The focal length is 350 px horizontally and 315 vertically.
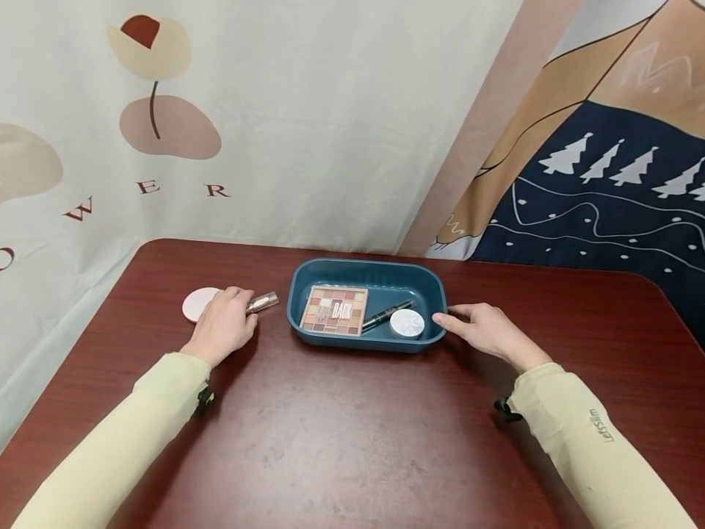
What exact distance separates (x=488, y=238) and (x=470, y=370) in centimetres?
26.6

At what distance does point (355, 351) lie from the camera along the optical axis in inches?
21.88

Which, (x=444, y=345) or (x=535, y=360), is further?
(x=444, y=345)

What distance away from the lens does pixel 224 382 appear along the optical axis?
0.50m

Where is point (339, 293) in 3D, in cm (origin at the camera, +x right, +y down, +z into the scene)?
(-2.3, 5.6, 60.9)

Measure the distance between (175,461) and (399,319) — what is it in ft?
1.25

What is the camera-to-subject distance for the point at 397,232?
0.64 meters

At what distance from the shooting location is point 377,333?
22.34 inches

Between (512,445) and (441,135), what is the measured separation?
1.530ft

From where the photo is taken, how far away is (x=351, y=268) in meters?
0.62

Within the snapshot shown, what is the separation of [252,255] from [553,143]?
0.53m

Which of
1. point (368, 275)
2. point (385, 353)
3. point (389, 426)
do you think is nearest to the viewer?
point (389, 426)

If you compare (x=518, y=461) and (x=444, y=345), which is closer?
(x=518, y=461)

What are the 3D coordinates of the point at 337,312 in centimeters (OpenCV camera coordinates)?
(-2.5, 8.8, 57.4)

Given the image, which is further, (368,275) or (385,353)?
(368,275)

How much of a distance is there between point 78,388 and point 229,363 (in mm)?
217

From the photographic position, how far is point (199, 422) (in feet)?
1.51

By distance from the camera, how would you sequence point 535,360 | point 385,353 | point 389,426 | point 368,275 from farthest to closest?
point 368,275
point 385,353
point 389,426
point 535,360

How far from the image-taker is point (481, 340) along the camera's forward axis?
0.47m

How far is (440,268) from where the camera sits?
2.321 ft

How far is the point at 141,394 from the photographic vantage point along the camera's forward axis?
14.54 inches

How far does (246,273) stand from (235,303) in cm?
15.6

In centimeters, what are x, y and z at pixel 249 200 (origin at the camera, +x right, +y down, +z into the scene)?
(-17.9, -12.4, 59.1)
